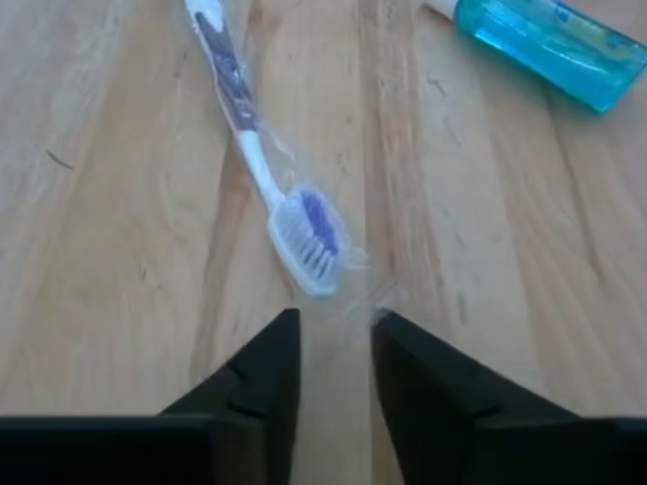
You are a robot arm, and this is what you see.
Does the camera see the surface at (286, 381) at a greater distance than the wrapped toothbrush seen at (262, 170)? No
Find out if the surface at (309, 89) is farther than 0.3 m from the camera No
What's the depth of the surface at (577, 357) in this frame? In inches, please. ~4.9 in
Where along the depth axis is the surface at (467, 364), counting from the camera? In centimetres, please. ~7.6 cm
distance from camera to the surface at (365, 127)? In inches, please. ~6.3 in
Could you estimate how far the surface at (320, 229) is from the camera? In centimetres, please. ~13.5 cm
